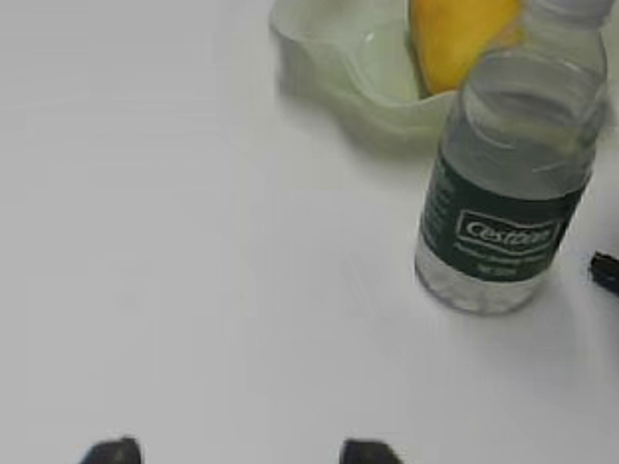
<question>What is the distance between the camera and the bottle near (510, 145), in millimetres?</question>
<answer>about 395 mm</answer>
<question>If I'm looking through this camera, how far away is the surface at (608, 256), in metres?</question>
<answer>about 0.488 m</answer>
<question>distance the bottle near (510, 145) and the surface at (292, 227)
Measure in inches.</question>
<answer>about 5.3 in</answer>
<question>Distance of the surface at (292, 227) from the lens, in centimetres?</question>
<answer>about 49.1 cm</answer>
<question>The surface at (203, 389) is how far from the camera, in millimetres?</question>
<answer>about 417 mm</answer>
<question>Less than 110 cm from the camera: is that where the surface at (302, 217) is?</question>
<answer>yes</answer>
